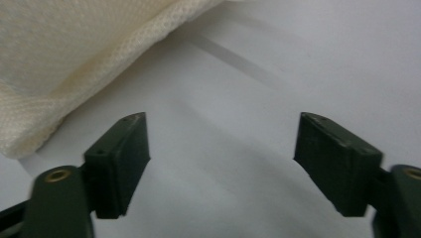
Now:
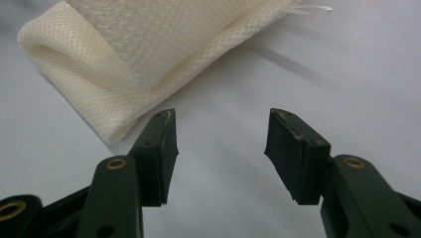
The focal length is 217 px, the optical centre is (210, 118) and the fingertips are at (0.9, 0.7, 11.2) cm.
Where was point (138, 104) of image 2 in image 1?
[41, 111]
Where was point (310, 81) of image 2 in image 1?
[252, 77]
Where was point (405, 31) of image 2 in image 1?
[353, 22]
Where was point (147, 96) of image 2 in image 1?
[52, 102]
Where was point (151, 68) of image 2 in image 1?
[42, 71]
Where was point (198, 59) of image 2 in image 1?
[113, 56]
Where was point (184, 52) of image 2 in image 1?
[91, 48]
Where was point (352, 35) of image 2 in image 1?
[301, 25]
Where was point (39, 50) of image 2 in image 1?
out of view
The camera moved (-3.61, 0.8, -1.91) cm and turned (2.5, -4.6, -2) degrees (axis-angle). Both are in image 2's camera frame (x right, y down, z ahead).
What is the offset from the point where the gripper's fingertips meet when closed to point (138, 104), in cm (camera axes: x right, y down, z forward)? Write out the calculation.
Match in image 1: (41, 111)
Lens distortion: small
Without the rotation = (41, 111) rotated by (-2.5, 4.6, 2) degrees = (68, 115)
Shift in x = 68 - 138 = -70 px
Pixels from centre = 68 - 210 = -142 px
Depth = (focal length * move right - pixels from centre * move ahead) / shift = (217 * (-3.61) - (-142) * (-1.91)) / (-70) = (-783.37 - 271.22) / (-70) = -1054.59 / (-70) = 15.1 cm
Right of the camera = (x - centre x) * depth / focal length = (138 - 210) * 15.1 / 217 = -5.0 cm
Down from the camera = (y - centre y) * depth / focal length = (104 - 118) * 15.1 / 217 = -1.0 cm
Offset = (right, down, depth) - fingertips = (-5.0, -1.0, 15.1) - (0.9, 0.7, 11.2) = (-5.9, -1.7, 3.9) cm
Between the fingers? no
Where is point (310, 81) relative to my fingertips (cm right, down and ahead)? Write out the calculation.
Match in image 1: (252, 77)
Lens distortion: small
Without the rotation = (252, 77) rotated by (-2.5, 4.6, 2) degrees = (271, 88)
Shift in x = 271 - 310 = -39 px
Pixels from centre = 271 - 210 = 61 px
Depth = (focal length * move right - pixels from centre * move ahead) / shift = (217 * (-3.61) - 61 * (-1.91)) / (-39) = (-783.37 - (-116.51)) / (-39) = -666.86 / (-39) = 17.1 cm
Right of the camera = (x - centre x) * depth / focal length = (310 - 210) * 17.1 / 217 = 7.9 cm
Down from the camera = (y - centre y) * depth / focal length = (81 - 118) * 17.1 / 217 = -2.9 cm
Offset = (right, down, depth) - fingertips = (7.9, -2.9, 17.1) - (0.9, 0.7, 11.2) = (7.0, -3.6, 5.9) cm
Between the fingers? no
